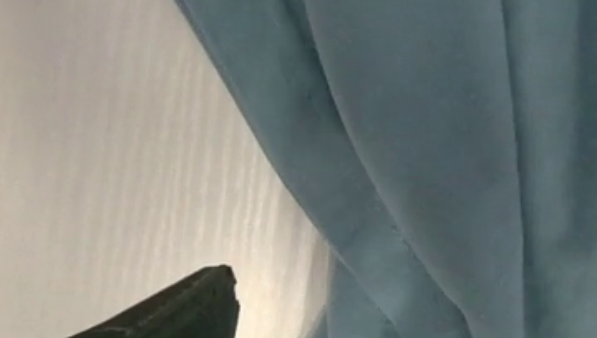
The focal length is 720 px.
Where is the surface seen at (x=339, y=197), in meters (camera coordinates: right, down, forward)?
(0.012, 0.008, 0.205)

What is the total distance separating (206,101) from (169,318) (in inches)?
3.37

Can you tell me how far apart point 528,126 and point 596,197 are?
0.109 feet

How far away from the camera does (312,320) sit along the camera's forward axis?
215 millimetres

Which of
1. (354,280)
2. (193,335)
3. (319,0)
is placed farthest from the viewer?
(354,280)

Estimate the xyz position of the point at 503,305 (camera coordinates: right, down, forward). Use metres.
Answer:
(0.061, 0.041, 0.207)

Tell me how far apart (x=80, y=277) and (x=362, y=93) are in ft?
0.300

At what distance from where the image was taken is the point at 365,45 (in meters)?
0.193

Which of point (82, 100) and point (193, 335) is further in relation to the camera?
point (82, 100)

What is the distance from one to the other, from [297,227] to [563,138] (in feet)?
0.269

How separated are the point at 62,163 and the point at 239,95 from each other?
0.159ft

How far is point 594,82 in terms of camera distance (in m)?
0.199

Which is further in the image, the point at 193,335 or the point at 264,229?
the point at 264,229

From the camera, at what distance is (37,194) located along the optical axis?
0.660 feet

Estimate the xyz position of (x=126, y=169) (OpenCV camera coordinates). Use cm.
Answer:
(-4.4, 0.0, 20.0)

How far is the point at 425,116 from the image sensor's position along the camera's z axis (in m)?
0.197

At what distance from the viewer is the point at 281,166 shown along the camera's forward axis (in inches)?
7.96

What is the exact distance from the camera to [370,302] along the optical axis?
0.704ft

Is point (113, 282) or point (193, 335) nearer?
point (193, 335)

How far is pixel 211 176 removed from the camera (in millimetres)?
202

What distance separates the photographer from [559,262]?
0.214 metres

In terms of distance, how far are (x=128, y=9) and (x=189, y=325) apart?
9.2 cm

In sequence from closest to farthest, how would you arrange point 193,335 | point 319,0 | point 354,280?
point 193,335 → point 319,0 → point 354,280
